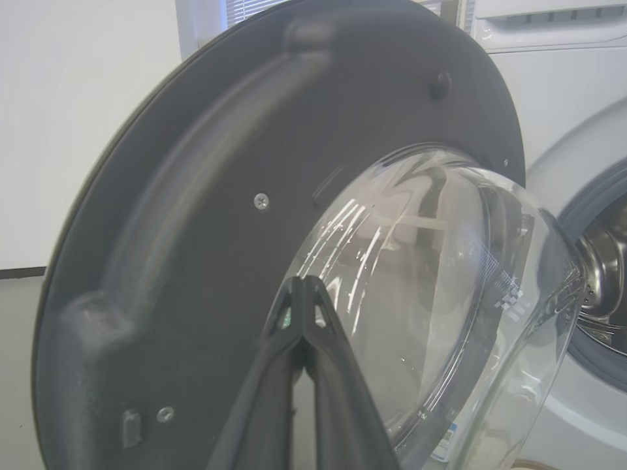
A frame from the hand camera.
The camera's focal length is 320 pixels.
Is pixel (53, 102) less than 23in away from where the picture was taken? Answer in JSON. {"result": false}
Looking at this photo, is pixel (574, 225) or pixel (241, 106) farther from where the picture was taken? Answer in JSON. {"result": "pixel (574, 225)"}
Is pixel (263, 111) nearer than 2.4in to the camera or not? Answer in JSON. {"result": false}
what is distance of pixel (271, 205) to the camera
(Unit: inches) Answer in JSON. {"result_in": 4.6}
